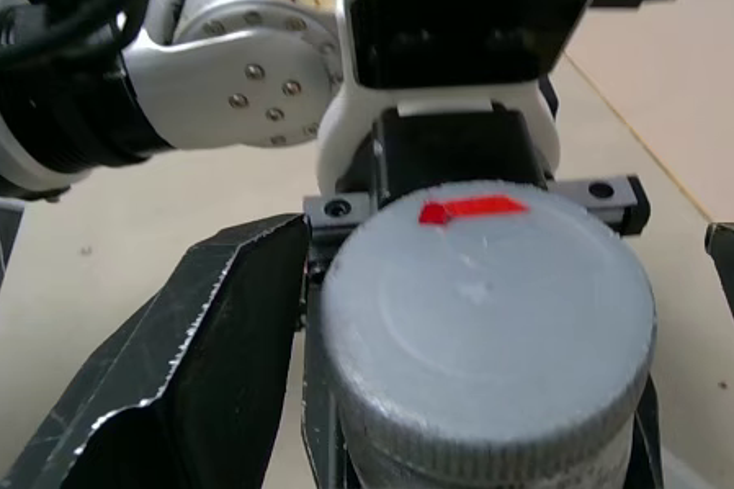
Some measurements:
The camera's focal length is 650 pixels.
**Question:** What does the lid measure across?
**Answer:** 1.8 inches

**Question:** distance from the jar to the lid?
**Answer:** 0.8 inches

